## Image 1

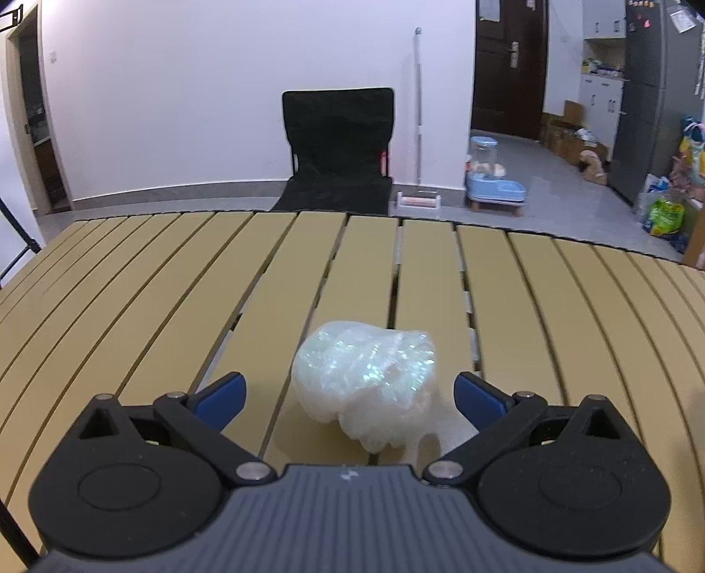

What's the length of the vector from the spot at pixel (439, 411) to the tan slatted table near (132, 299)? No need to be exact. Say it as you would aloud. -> two hundred eighty millimetres
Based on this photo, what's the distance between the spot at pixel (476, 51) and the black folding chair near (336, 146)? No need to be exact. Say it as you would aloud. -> two thousand nine hundred fifty-nine millimetres
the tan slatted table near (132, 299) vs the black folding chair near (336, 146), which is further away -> the black folding chair
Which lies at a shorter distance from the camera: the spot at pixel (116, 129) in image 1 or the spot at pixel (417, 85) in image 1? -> the spot at pixel (417, 85) in image 1
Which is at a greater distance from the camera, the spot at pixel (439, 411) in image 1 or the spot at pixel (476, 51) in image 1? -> the spot at pixel (476, 51) in image 1
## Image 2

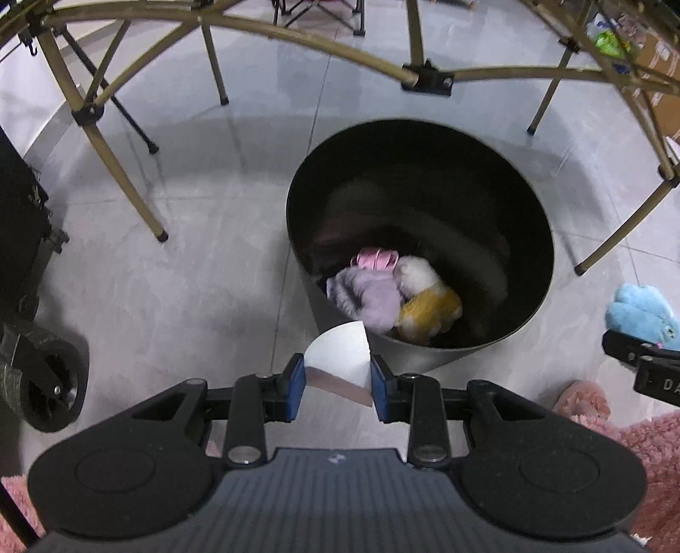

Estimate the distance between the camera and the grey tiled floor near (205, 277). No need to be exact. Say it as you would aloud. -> four hundred ninety-three millimetres
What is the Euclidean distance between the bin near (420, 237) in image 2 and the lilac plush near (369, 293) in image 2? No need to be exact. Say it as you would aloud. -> one hundred thirty millimetres
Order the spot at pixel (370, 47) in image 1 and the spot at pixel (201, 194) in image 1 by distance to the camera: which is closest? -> the spot at pixel (370, 47) in image 1
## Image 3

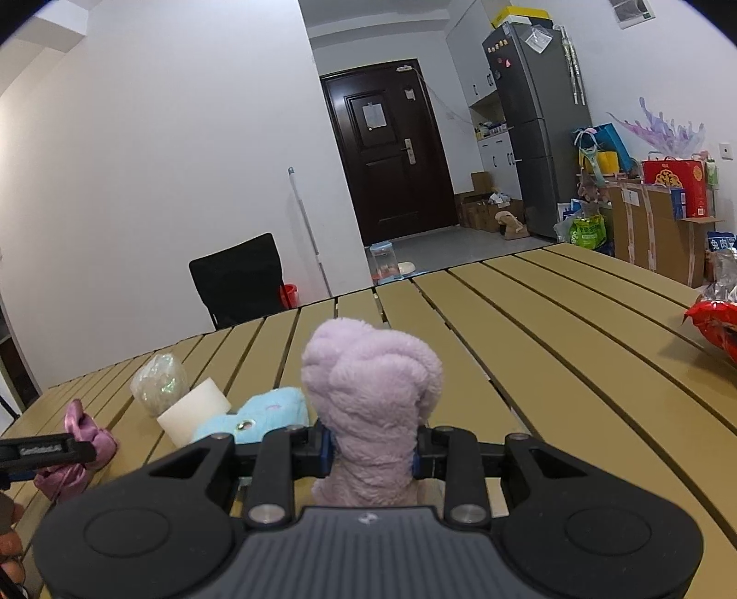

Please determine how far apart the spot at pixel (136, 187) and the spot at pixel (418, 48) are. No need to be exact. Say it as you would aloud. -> three thousand five hundred forty-four millimetres
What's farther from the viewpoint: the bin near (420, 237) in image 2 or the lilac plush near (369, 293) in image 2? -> the bin
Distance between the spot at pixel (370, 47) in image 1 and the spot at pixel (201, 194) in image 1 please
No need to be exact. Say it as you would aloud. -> one thousand two hundred fourteen millimetres
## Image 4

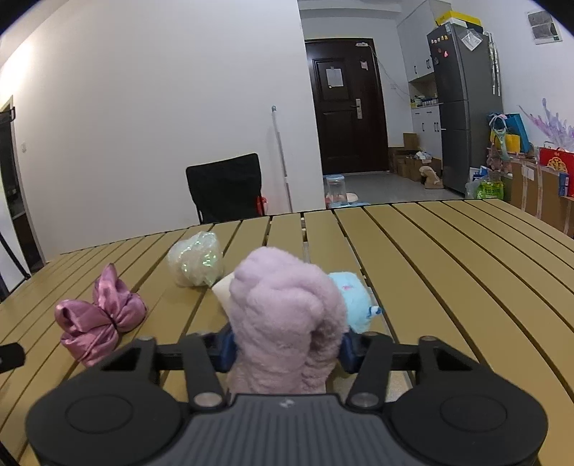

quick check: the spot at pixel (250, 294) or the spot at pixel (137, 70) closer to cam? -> the spot at pixel (250, 294)
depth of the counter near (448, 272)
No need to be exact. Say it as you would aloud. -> two hundred fifty-one millimetres
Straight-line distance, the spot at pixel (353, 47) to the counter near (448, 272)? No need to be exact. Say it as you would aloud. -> four thousand one hundred sixty millimetres
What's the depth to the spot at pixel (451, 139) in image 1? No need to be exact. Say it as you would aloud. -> one thousand three hundred five millimetres
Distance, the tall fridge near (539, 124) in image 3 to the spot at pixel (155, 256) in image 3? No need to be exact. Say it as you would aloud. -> two thousand six hundred three millimetres
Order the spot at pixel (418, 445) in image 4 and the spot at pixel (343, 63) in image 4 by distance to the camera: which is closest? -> the spot at pixel (418, 445) in image 4
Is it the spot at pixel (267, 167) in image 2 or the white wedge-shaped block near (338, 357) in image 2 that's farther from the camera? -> the spot at pixel (267, 167) in image 2
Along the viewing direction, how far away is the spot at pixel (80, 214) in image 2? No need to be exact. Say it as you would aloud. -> five hundred fifty-six millimetres
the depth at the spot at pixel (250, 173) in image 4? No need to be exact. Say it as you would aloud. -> one thousand one hundred fifty-eight millimetres
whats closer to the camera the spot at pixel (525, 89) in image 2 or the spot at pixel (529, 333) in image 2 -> the spot at pixel (529, 333) in image 2
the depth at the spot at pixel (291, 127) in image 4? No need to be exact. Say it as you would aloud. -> one thousand four hundred eighty millimetres
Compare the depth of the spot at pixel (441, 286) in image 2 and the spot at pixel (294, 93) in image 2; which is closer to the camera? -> the spot at pixel (441, 286) in image 2
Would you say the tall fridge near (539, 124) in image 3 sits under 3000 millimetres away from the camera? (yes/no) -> yes
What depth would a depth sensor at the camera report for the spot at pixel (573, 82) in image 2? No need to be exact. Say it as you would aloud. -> eight hundred eighty millimetres
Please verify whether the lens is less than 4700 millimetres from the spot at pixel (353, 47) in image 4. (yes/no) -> yes
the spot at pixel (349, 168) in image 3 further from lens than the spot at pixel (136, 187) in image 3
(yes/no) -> yes
